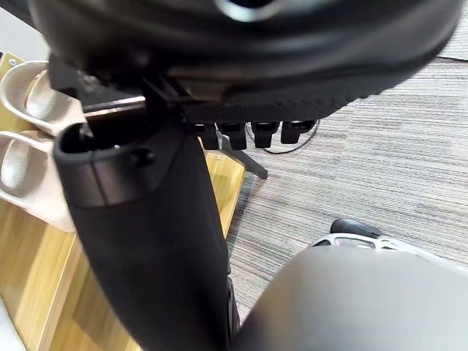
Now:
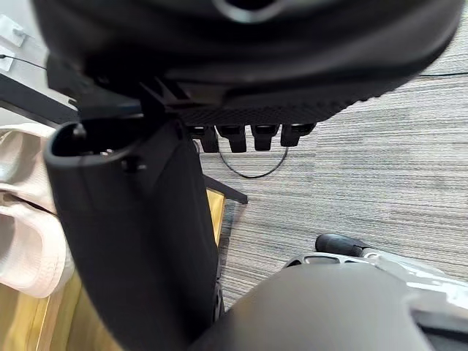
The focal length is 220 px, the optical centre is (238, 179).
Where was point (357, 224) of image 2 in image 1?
[378, 213]
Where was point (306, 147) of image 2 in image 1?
[337, 127]
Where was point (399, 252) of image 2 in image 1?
[418, 246]
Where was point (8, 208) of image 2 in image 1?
[42, 144]
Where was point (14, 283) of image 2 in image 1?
[42, 215]
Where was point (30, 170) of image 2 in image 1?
[65, 109]
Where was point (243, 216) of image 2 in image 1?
[261, 191]
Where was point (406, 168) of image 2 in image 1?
[443, 162]
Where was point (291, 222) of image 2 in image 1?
[309, 203]
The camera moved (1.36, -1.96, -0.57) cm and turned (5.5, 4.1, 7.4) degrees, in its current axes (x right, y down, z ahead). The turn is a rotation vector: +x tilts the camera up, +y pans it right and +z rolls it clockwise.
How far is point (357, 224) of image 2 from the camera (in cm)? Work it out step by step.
Same point in image 1: (378, 213)
Lens distortion: small
Without the rotation = (378, 213) rotated by (-5.5, -4.1, -7.4) degrees = (363, 216)
Disparity in y = 216 - 224 = -8 px, too small to triangulate
Depth by eye ~ 53.4 cm
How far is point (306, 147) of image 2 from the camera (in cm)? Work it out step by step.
Same point in image 1: (337, 127)
Lens distortion: small
Without the rotation = (337, 127) rotated by (-5.5, -4.1, -7.4) degrees = (311, 139)
Disparity in y = 139 - 147 = -8 px, too small to triangulate
Depth by eye ~ 63.6 cm
